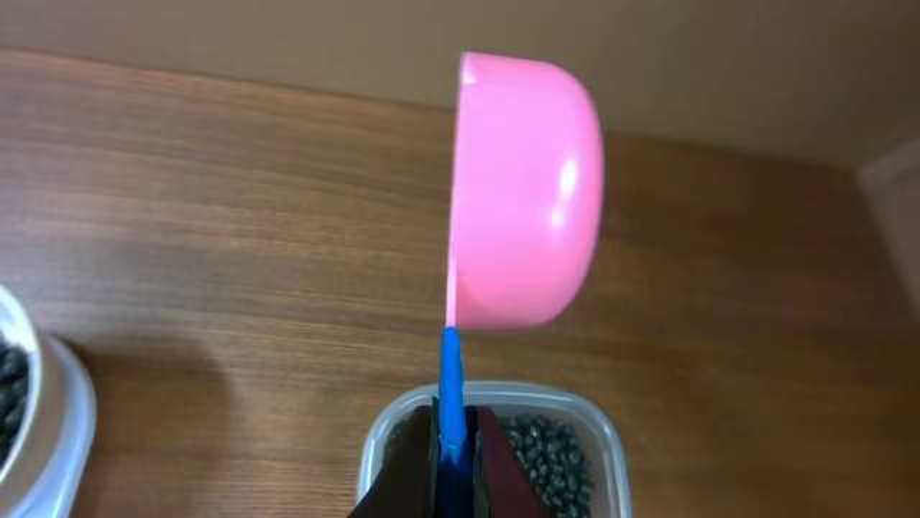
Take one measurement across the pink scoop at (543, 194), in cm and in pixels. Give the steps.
Real size ≈ 3.3 cm
Endpoints: (453, 189), (601, 198)
Apparent size = √((601 - 453)² + (198 - 189)²) = 148 px
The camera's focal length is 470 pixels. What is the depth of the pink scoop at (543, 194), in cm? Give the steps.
Distance = focal length × real size / apparent size = 470 × 3.3 / 148 = 10.5 cm
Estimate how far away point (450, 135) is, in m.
0.47
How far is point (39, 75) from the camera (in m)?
0.41
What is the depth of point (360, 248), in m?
0.40
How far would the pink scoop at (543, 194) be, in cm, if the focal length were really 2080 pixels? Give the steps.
Distance = focal length × real size / apparent size = 2080 × 3.3 / 148 = 46.4 cm
